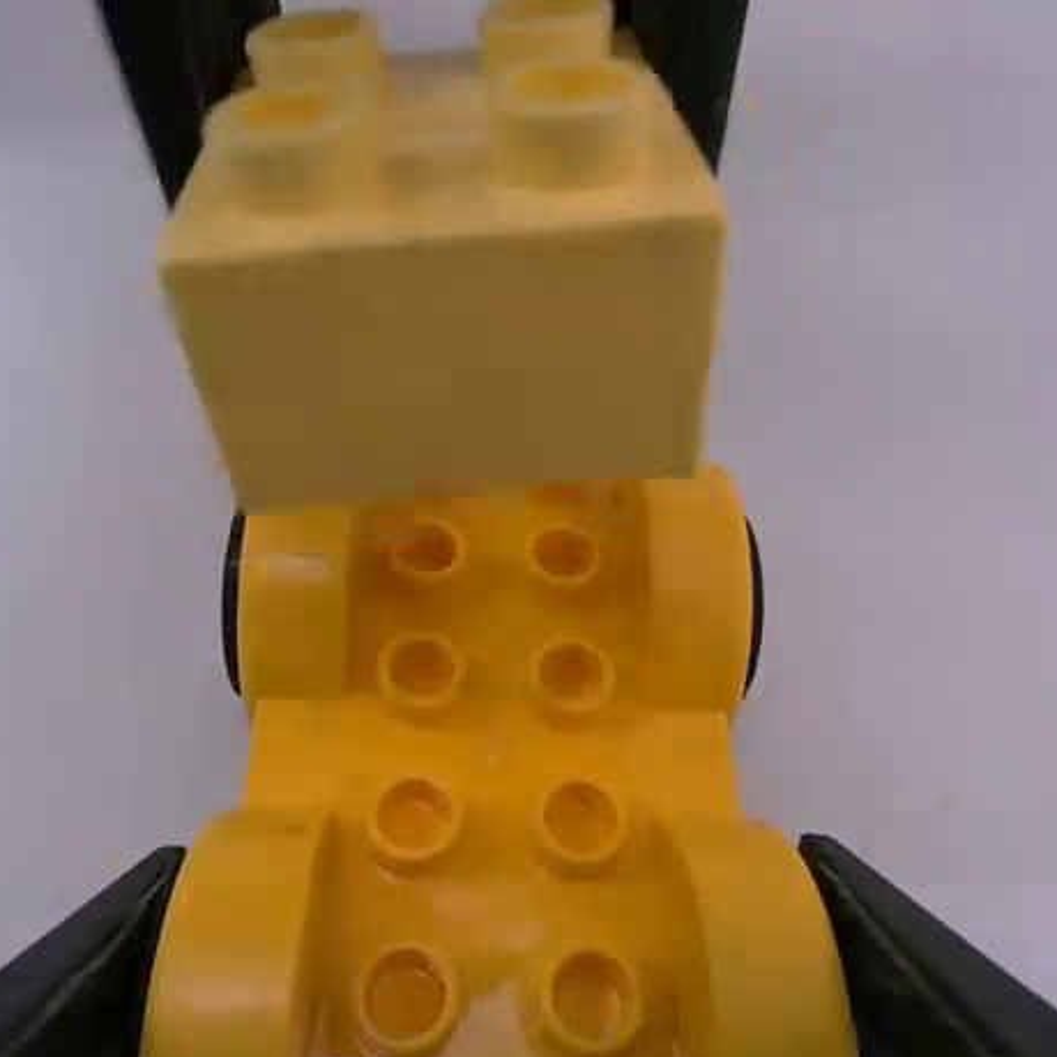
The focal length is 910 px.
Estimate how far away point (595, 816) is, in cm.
8.6
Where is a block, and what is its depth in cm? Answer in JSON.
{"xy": [445, 263], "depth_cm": 5.3}
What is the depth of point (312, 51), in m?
0.064
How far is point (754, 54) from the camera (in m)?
0.248
